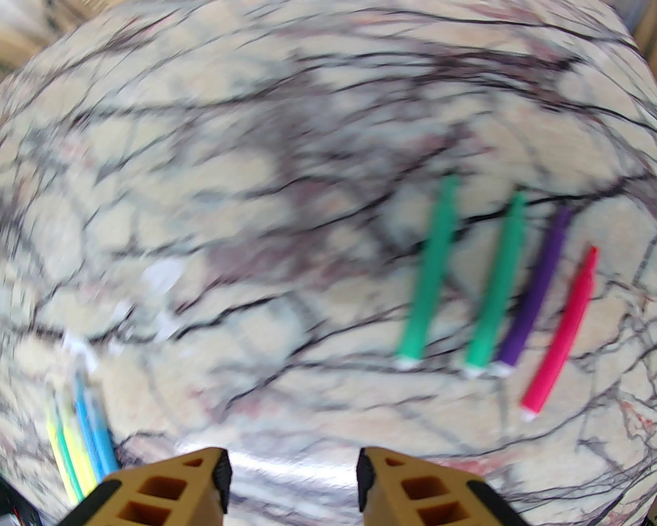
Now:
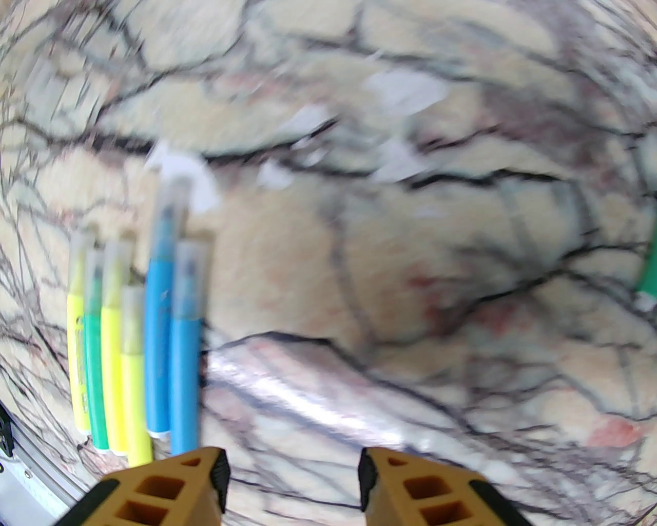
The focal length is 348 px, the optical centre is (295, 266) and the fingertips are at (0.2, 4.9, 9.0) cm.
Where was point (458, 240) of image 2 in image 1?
[208, 365]
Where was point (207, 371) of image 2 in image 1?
[120, 458]
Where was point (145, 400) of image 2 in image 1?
[95, 478]
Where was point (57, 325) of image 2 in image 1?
[48, 443]
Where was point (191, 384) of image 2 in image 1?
[113, 467]
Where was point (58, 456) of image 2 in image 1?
out of view
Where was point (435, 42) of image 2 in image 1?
[175, 227]
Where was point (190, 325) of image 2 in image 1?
[103, 435]
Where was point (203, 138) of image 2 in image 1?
[83, 328]
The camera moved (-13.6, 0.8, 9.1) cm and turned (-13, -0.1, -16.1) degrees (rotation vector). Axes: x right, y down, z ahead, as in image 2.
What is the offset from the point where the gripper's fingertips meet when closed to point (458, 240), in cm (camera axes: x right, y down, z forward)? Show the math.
Same point in image 1: (208, 365)
Lens distortion: too large to triangulate
Estimated depth ≈ 13.5 cm
Right of the camera ≈ 6.9 cm
Down from the camera ≈ -1.1 cm
Offset = (right, down, depth) − fingertips = (6.9, -1.1, 13.5) − (0.2, 4.9, 9.0) = (6.7, -6.0, 4.5) cm
Is that point where the fingertips would close? no
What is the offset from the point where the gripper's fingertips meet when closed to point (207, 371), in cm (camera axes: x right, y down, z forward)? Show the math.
Same point in image 1: (120, 458)
Lens distortion: too large to triangulate
Estimated depth ≈ 16.3 cm
Right of the camera ≈ -4.4 cm
Down from the camera ≈ 5.3 cm
Offset = (right, down, depth) − fingertips = (-4.4, 5.3, 16.3) − (0.2, 4.9, 9.0) = (-4.6, 0.4, 7.3) cm
Is that point where the fingertips would close? no
